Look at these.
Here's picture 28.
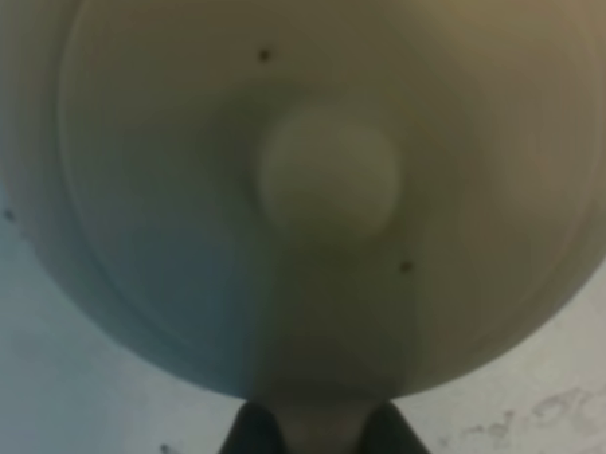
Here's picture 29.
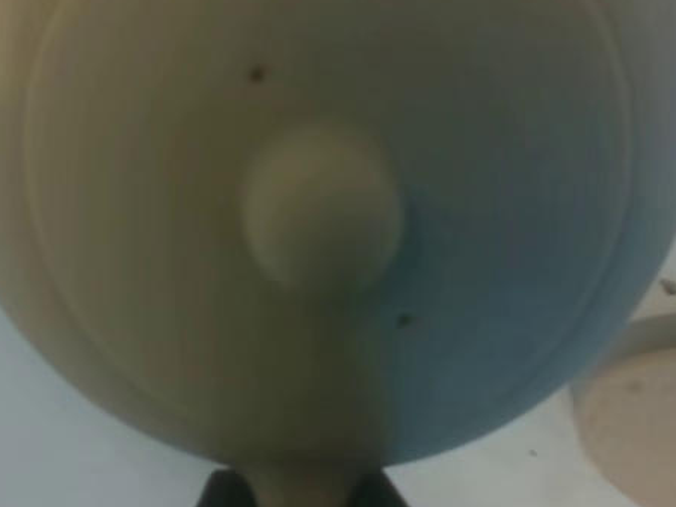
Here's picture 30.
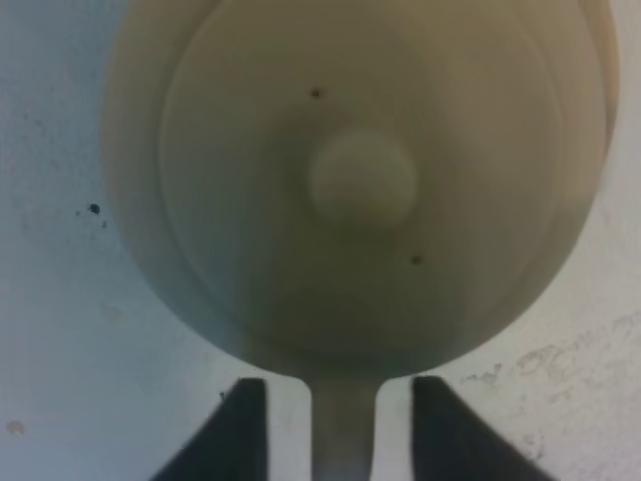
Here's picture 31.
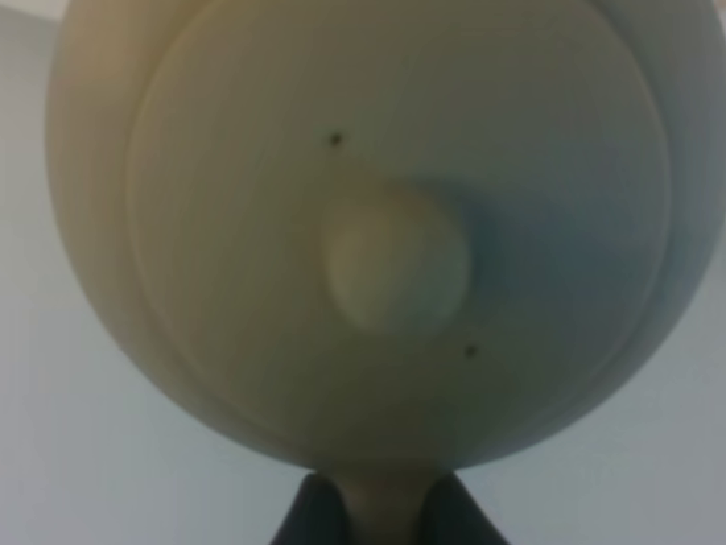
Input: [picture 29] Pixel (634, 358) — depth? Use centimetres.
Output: 28.1 centimeters
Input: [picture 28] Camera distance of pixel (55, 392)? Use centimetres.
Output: 20.9 centimeters
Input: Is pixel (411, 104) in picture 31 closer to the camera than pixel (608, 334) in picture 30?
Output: yes
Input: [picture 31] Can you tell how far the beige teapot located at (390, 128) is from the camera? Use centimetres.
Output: 8.8 centimeters
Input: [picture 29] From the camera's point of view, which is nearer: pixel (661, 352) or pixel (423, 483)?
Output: pixel (661, 352)
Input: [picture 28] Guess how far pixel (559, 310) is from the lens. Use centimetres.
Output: 18.8 centimeters
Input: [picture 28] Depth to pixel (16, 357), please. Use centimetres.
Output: 20.7 centimeters
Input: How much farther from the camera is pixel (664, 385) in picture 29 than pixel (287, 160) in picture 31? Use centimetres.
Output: 18.9 centimeters
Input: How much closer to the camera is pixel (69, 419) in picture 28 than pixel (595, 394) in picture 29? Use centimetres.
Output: 8.0 centimeters
